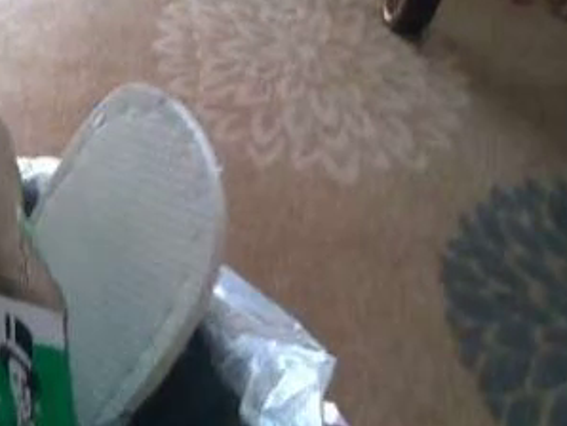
more distant: the surface at [2, 59] or the surface at [486, 56] = The surface at [486, 56]
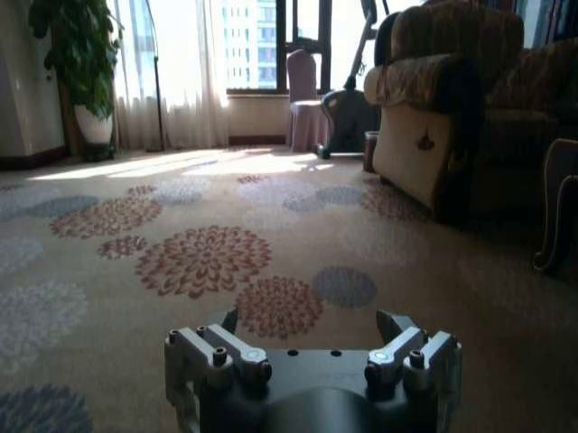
more distant: the surface at [404, 110] or the surface at [303, 72] = The surface at [303, 72]
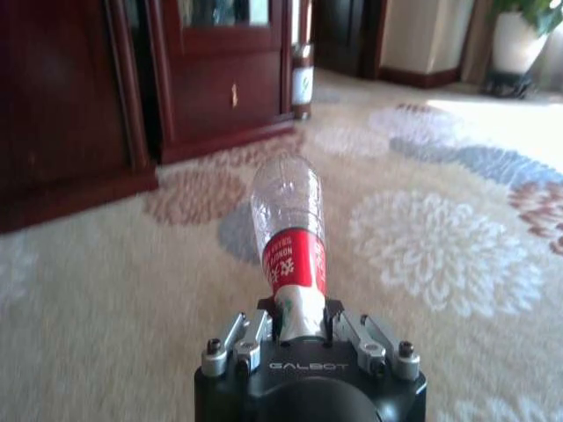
more distant: the surface at [427, 281] or the surface at [433, 20] = The surface at [433, 20]
